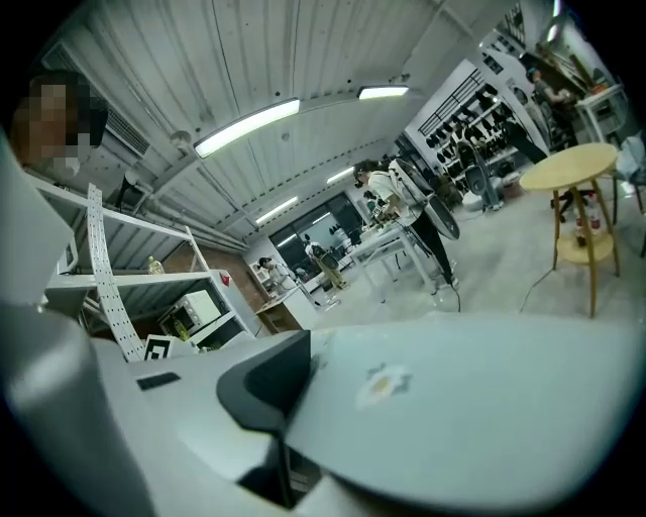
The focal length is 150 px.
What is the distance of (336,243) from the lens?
4340 mm

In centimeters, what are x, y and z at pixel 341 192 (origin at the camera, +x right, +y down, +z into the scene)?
(56.6, -192.6, 442.5)

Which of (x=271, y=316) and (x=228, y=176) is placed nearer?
(x=228, y=176)

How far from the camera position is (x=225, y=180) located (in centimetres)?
215.4

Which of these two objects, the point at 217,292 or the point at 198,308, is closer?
the point at 198,308

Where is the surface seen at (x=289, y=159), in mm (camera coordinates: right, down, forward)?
(-679, -1923, 2699)

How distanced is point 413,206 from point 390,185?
268mm

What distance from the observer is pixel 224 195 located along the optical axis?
2464 millimetres

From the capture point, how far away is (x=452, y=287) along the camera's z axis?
1168mm

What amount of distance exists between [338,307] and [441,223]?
214.3 cm

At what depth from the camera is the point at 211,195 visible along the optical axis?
2214mm

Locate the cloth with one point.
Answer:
(382, 386)

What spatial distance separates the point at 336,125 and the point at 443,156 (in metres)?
2.445

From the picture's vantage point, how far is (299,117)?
6.040 feet

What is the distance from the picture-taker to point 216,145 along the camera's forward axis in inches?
45.07

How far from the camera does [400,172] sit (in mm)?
1059

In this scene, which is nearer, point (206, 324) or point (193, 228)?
point (206, 324)

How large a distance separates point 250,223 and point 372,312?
376.0 cm
